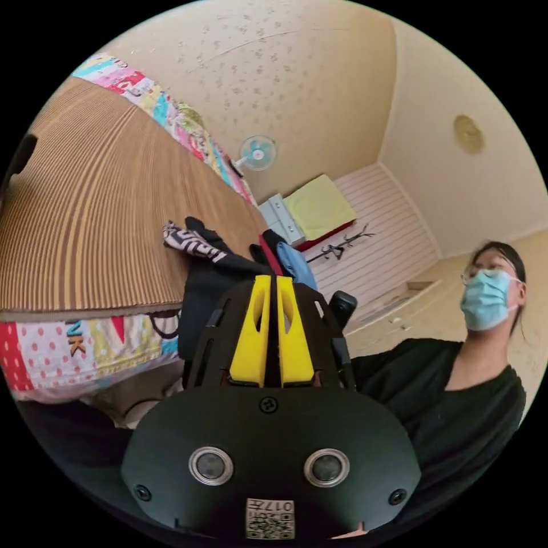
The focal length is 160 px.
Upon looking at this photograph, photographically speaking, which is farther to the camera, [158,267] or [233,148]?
[233,148]

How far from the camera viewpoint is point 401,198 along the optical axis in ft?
8.10

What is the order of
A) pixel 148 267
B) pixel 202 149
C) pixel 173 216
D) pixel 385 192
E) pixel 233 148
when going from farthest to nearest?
1. pixel 385 192
2. pixel 233 148
3. pixel 202 149
4. pixel 173 216
5. pixel 148 267

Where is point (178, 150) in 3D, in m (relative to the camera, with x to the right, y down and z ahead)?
(-0.495, -0.657, 0.570)

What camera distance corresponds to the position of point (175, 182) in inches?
18.34

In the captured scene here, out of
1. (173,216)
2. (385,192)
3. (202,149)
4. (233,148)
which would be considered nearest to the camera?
(173,216)

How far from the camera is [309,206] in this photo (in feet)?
8.56

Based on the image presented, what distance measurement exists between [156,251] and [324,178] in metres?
3.09

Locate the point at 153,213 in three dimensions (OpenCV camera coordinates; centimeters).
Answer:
(-30.8, -16.5, 31.3)

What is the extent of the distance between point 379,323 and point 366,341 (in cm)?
38.1

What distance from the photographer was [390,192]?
253.0 cm

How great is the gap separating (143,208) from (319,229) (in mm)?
2616

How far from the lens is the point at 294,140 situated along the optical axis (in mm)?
1694

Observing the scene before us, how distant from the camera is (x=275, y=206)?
259.4 cm

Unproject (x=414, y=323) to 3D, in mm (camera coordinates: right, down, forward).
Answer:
(1315, 417, 1149)

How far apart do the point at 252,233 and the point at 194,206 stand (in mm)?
549

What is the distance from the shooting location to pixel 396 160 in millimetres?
2055

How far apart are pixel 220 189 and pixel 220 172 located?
334mm

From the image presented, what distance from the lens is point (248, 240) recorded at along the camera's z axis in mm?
928

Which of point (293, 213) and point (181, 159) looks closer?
point (181, 159)

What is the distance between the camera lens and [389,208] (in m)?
2.55

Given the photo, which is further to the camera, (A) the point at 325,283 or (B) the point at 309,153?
(A) the point at 325,283

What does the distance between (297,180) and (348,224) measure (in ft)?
3.86
